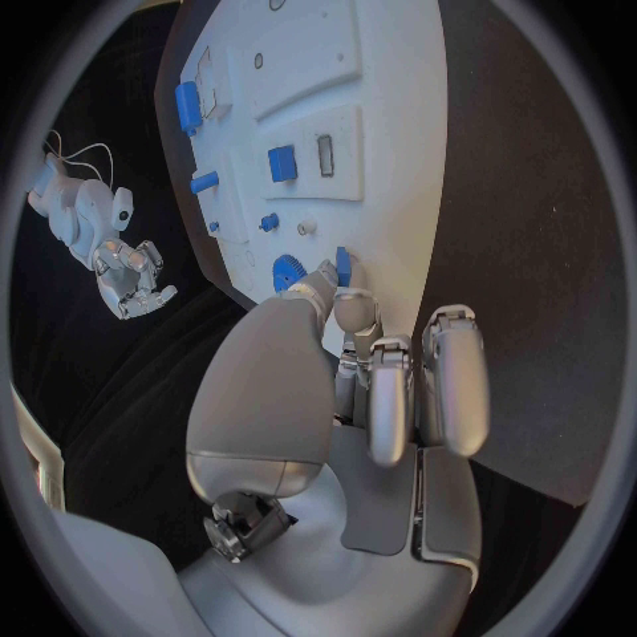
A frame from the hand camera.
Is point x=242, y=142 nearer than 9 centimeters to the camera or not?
Nope
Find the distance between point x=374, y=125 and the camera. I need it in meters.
Approximately 0.087 meters.
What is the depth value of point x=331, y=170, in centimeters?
It's 12.1 centimeters away.
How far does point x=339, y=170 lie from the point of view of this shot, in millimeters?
Estimated at 118 millimeters.
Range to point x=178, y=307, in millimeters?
Maybe 835 millimeters.
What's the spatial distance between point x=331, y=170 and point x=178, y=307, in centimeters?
It's about 108.4 centimeters.
